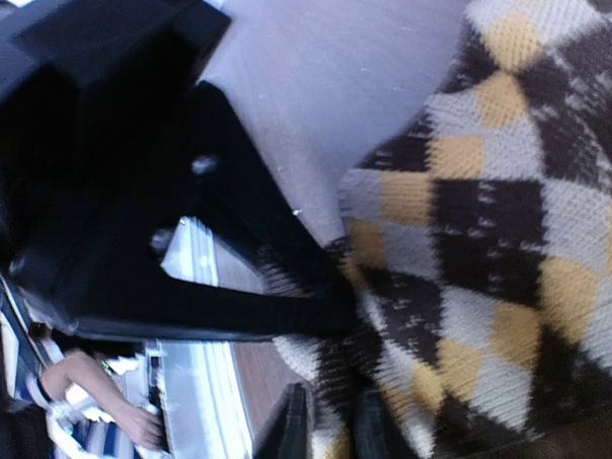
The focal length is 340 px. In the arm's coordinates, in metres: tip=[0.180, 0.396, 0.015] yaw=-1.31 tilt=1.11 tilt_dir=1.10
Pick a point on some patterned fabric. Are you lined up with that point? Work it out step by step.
Patterned fabric: at (493, 260)
Going straight down, the gripper lands at: (352, 394)
Gap right in the image ≈ 0.051 m
Gap up in the image ≈ 0.037 m
Image right, in the arm's axes = (cos(yaw), sin(yaw)) = (cos(-1.31), sin(-1.31)) = (0.258, -0.966)
Image up, in the arm's axes = (-sin(yaw), cos(yaw)) = (0.966, 0.258)
Move = gap right * image right + gap up * image up = 0.051 * (0.258, -0.966) + 0.037 * (0.966, 0.258) = (0.049, -0.040) m
Goal = tip + move = (0.180, 0.396) + (0.049, -0.040) = (0.229, 0.356) m
Distance to move = sqrt(0.049^2 + (-0.040)^2) = 0.063 m
Lined up (within 0.02 m)? 0.063 >= 0.02, so no
